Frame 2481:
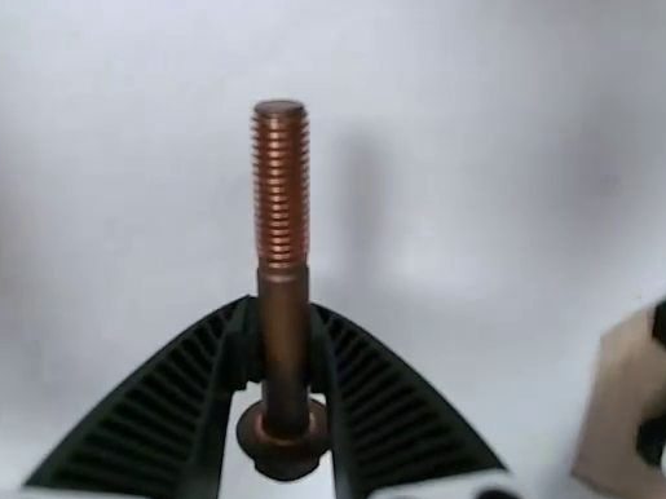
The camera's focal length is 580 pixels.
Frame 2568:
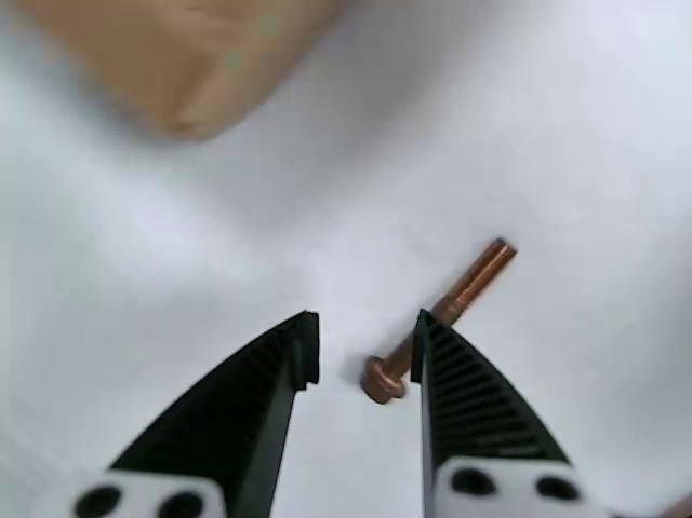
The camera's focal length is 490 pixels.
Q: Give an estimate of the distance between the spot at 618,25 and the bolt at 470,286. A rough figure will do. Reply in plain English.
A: About 4 inches, straight-line.
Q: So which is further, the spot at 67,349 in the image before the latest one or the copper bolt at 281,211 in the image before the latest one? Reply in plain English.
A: It would be the spot at 67,349 in the image before the latest one.
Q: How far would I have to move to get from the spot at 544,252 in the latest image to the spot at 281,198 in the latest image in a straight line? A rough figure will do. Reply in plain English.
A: They're about 4 inches apart.
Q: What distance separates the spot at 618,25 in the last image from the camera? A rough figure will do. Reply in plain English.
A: It's 6 inches away.
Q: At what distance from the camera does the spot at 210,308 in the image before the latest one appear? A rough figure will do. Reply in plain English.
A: About 6 inches.
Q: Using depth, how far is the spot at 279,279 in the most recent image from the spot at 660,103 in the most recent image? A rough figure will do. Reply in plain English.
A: Roughly 5 inches.
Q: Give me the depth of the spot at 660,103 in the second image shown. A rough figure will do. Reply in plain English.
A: 6 inches or so.
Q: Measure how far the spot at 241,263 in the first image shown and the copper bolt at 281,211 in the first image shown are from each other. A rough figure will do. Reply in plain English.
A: ~2 inches
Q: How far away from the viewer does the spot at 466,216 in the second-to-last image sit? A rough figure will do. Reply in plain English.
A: That's 6 inches.
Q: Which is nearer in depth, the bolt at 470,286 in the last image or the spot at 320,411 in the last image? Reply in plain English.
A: The bolt at 470,286 in the last image is closer.
